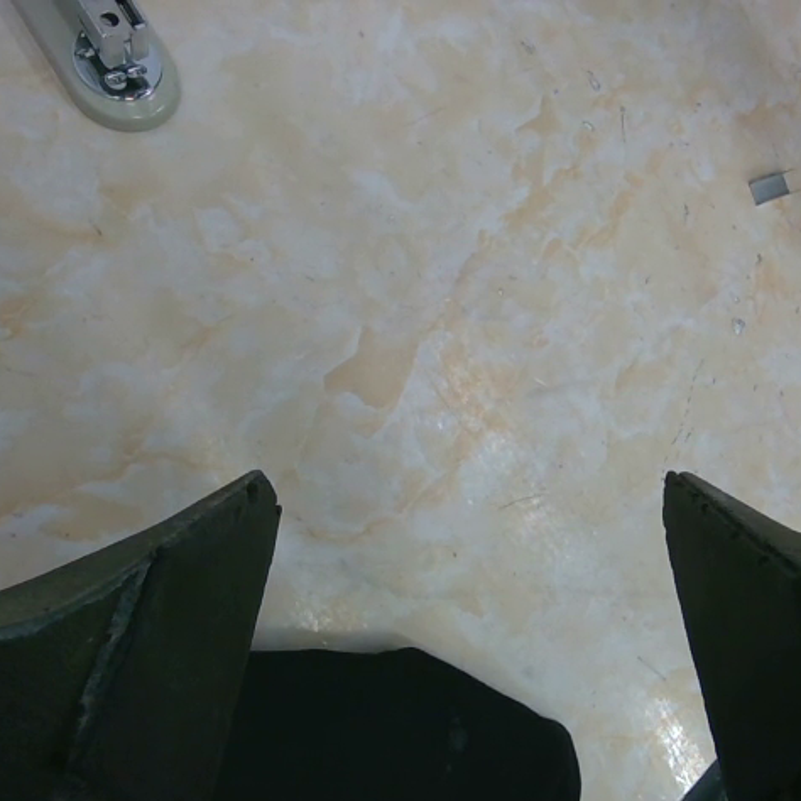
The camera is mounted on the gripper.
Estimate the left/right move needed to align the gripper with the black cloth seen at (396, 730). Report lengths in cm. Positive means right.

-2.6

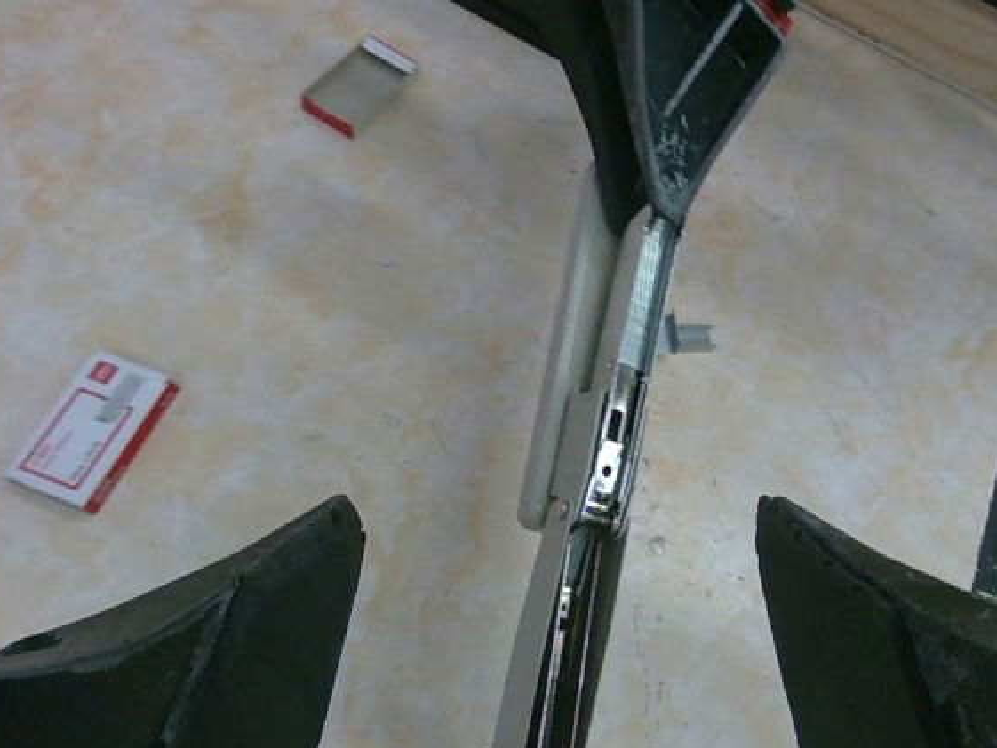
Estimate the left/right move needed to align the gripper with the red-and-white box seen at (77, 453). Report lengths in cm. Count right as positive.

-21.0

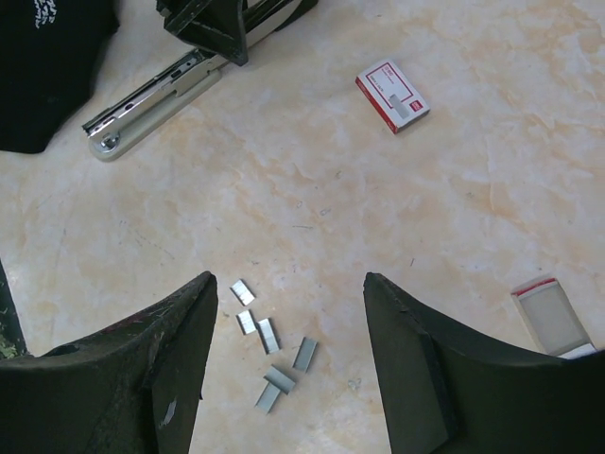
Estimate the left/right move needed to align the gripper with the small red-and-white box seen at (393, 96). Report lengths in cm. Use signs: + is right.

+9.1

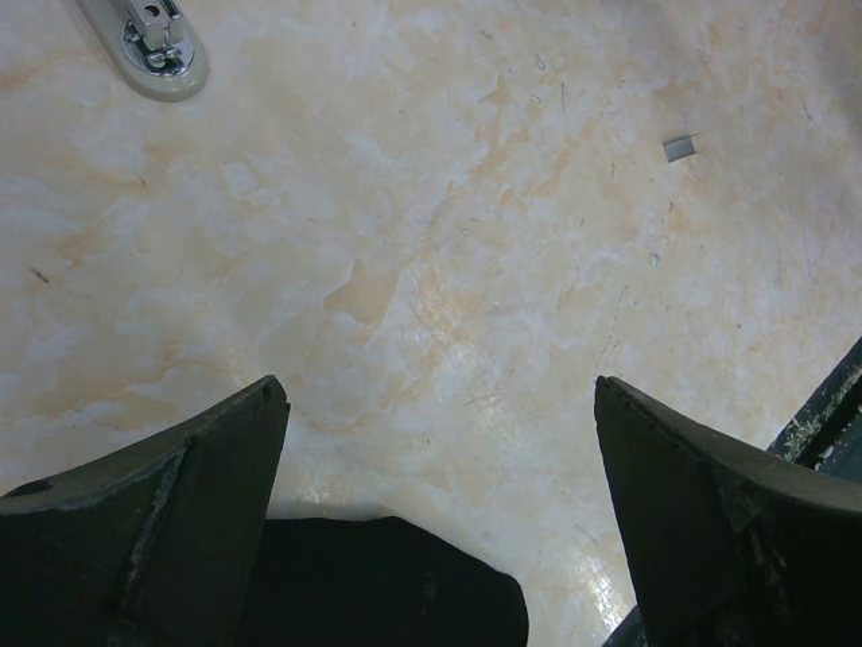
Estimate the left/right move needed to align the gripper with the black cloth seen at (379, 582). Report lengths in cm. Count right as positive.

-2.7

